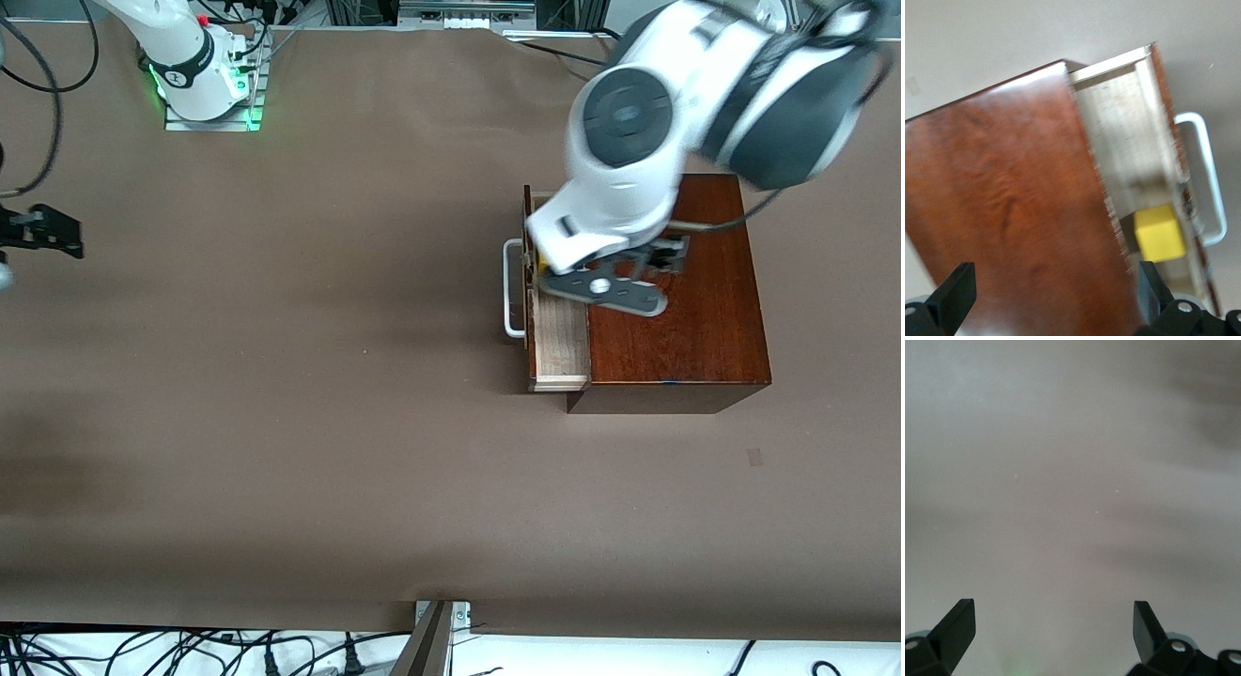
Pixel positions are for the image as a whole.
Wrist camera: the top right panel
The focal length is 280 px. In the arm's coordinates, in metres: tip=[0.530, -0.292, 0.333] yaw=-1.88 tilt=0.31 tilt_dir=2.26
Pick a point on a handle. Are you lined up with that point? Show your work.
Handle: at (1214, 183)
Spot straight below the gripper: (1085, 185)
Error right in the image ≈ 0.193 m
Error up in the image ≈ -0.074 m
Image right, in the arm's axes = (cos(yaw), sin(yaw)) = (cos(-1.88), sin(-1.88)) = (-0.304, -0.953)
Image up, in the arm's axes = (-sin(yaw), cos(yaw)) = (0.953, -0.304)
Move = error right × image right + error up × image up = 0.193 × (-0.304, -0.953) + (-0.074) × (0.953, -0.304) = (-0.129, -0.161) m
New position = tip + move = (0.530, -0.292) + (-0.129, -0.161) = (0.401, -0.453) m
Distance to move = √((-0.129)² + (-0.161)²) = 0.206 m
Lined up (within 0.02 m)? 0.206 ≥ 0.02, so no
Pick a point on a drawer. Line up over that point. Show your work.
Drawer: at (1127, 127)
Spot straight below the gripper: (1085, 185)
Error right in the image ≈ 0.040 m
Error up in the image ≈ 0.045 m
Image right, in the arm's axes = (cos(yaw), sin(yaw)) = (cos(-1.88), sin(-1.88)) = (-0.304, -0.953)
Image up, in the arm's axes = (-sin(yaw), cos(yaw)) = (0.953, -0.304)
Move = error right × image right + error up × image up = 0.040 × (-0.304, -0.953) + 0.045 × (0.953, -0.304) = (0.031, -0.052) m
New position = tip + move = (0.530, -0.292) + (0.031, -0.052) = (0.561, -0.344) m
Distance to move = √(0.031² + (-0.052)²) = 0.061 m
Already lined up (within 0.02 m)? 0.061 ≥ 0.02, so no
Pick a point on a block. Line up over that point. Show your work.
Block: at (1158, 233)
Spot straight below the gripper: (1085, 185)
Error right in the image ≈ 0.082 m
Error up in the image ≈ -0.068 m
Image right, in the arm's axes = (cos(yaw), sin(yaw)) = (cos(-1.88), sin(-1.88)) = (-0.304, -0.953)
Image up, in the arm's axes = (-sin(yaw), cos(yaw)) = (0.953, -0.304)
Move = error right × image right + error up × image up = 0.082 × (-0.304, -0.953) + (-0.068) × (0.953, -0.304) = (-0.090, -0.057) m
New position = tip + move = (0.530, -0.292) + (-0.090, -0.057) = (0.440, -0.349) m
Distance to move = √((-0.090)² + (-0.057)²) = 0.107 m
Already lined up (within 0.02 m)? 0.107 ≥ 0.02, so no
